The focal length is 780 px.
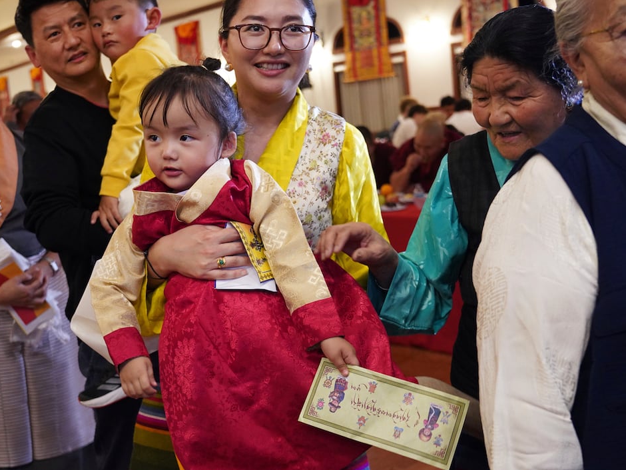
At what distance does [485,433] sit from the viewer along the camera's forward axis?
103 cm

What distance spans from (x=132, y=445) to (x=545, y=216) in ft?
4.71

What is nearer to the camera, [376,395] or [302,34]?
[376,395]

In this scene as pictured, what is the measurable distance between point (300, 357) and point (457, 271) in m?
0.38

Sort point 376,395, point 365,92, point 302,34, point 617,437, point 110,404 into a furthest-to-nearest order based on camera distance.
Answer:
point 365,92 > point 110,404 > point 302,34 > point 376,395 > point 617,437

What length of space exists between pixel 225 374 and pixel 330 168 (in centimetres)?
47

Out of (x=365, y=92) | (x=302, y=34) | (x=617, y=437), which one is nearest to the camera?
(x=617, y=437)

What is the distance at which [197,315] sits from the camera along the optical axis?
1.37 metres

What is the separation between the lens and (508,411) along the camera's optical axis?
3.22 ft

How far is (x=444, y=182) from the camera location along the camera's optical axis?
1.52 m

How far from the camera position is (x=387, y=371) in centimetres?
134

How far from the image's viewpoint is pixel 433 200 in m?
1.52

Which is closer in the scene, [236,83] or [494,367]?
[494,367]

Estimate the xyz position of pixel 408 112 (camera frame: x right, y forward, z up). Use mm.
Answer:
(1082, 9051, 1386)

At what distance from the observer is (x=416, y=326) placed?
1520 millimetres

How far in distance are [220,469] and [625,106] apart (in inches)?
33.7

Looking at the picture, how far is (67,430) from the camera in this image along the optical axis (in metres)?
2.62

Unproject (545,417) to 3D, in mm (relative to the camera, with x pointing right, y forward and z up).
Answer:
(287, 965, -225)

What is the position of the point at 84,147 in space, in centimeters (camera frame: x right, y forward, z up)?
(-59, 203, 23)

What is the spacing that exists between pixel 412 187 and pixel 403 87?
225 inches

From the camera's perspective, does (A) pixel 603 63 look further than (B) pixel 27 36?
No

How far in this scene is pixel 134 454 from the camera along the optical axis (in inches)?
62.7

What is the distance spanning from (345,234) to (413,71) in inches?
412
